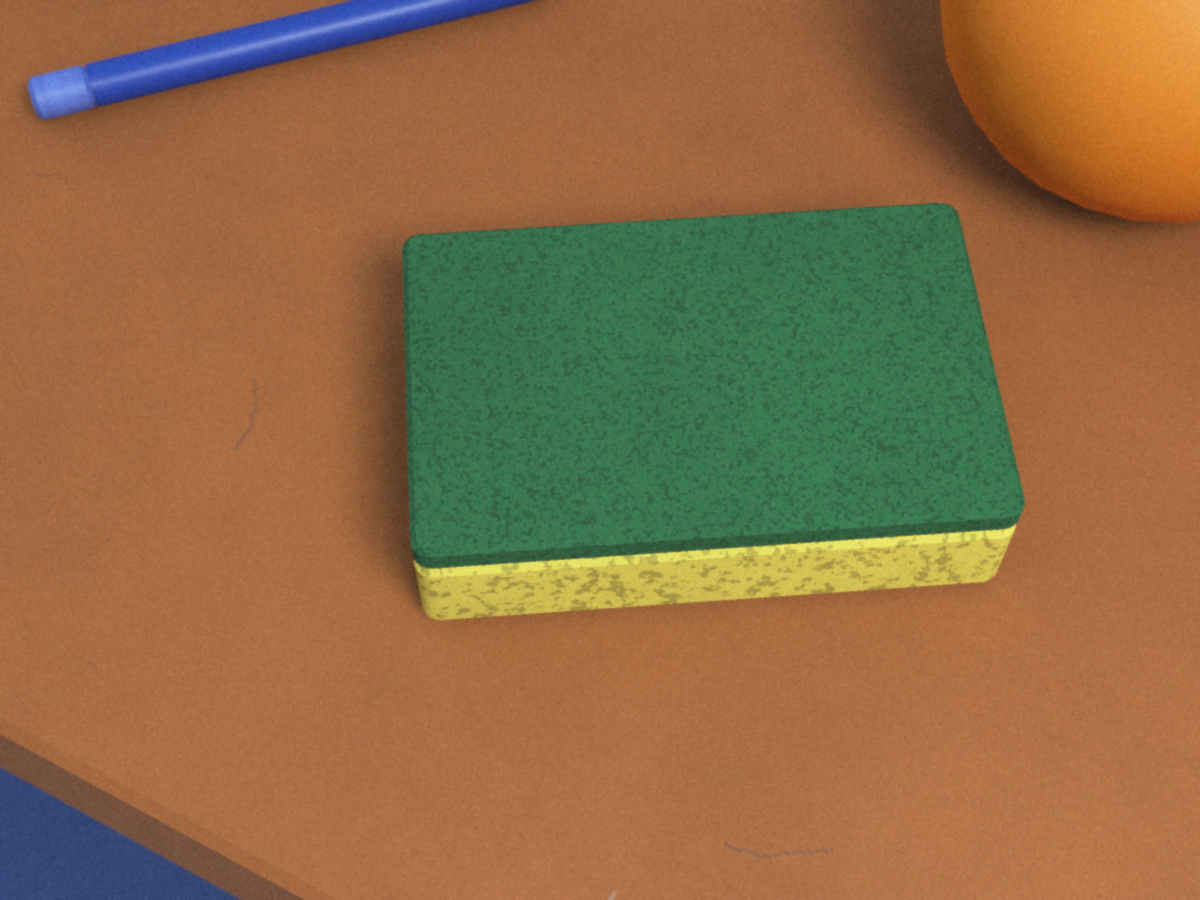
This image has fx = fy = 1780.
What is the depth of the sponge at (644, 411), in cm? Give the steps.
True size: about 9.6 cm
Opposite edges: (407, 428), (998, 387)
Size in pixels = sqrt((998 - 407)^2 + (428 - 387)^2) = 592 px
Distance = focal length * true size / size in pixels = 1780 * 9.6 / 592 = 28.9 cm
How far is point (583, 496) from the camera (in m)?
0.28
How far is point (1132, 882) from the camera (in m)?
0.28
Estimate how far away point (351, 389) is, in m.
0.32
